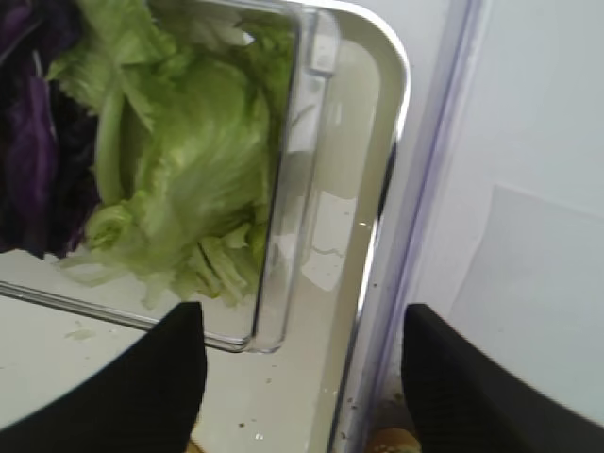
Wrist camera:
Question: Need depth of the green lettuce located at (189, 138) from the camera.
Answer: around 16.9cm

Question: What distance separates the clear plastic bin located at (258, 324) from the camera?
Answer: around 18.3cm

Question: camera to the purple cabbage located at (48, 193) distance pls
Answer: around 19.8cm

